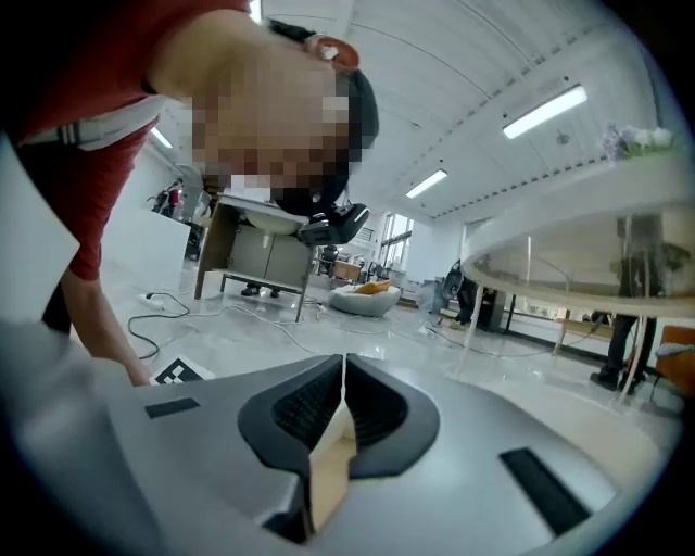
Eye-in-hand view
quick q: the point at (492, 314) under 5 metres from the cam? yes
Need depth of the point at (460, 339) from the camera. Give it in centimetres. 141.7 centimetres
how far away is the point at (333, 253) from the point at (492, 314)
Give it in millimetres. 4277 millimetres
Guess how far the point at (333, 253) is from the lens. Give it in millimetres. 5104 millimetres
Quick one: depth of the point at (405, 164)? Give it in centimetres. 283.5 centimetres
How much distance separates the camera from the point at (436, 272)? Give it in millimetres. 4368 millimetres
